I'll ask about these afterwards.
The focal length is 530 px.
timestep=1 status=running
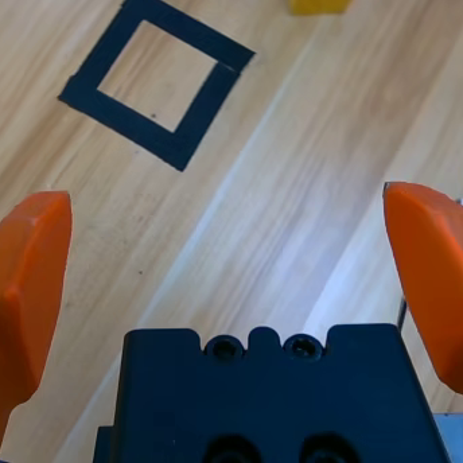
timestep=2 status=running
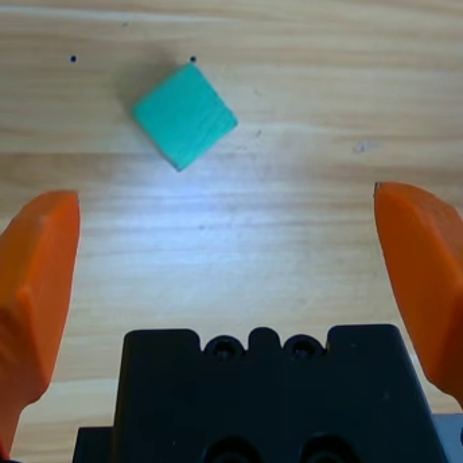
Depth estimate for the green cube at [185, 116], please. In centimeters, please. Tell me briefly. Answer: The green cube at [185, 116] is at a depth of 26.8 centimetres.
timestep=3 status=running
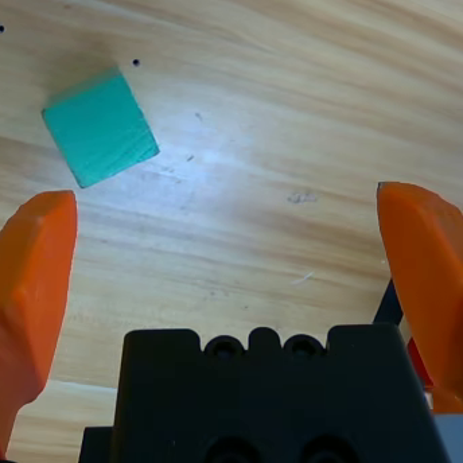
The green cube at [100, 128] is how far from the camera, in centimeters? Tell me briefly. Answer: The range from the camera to the green cube at [100, 128] is 23.6 centimetres.
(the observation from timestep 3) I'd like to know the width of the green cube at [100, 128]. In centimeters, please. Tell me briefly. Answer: The green cube at [100, 128] measures 4.1 centimetres across.
